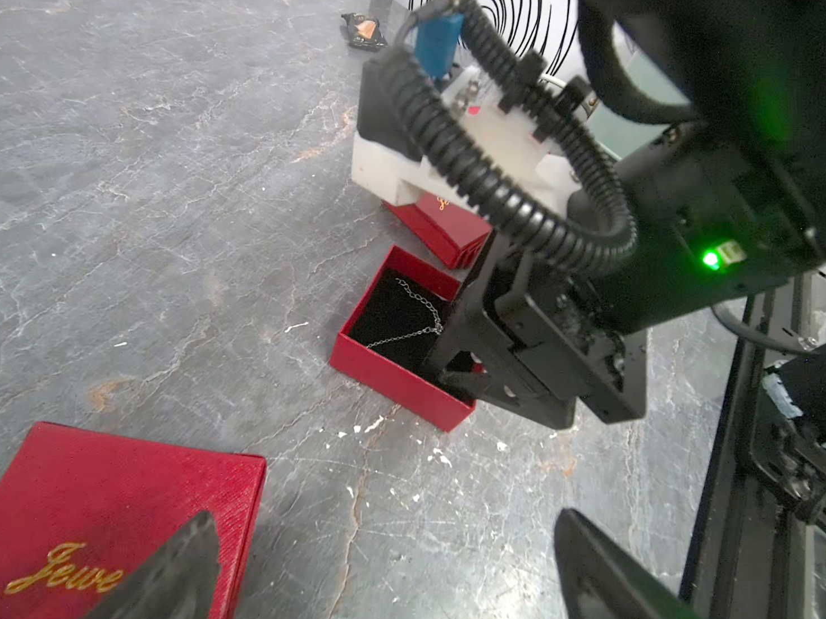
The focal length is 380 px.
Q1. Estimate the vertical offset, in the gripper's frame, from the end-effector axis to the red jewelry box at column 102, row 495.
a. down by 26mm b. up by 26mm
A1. a. down by 26mm

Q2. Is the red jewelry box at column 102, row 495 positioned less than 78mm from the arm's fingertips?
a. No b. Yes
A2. a. No

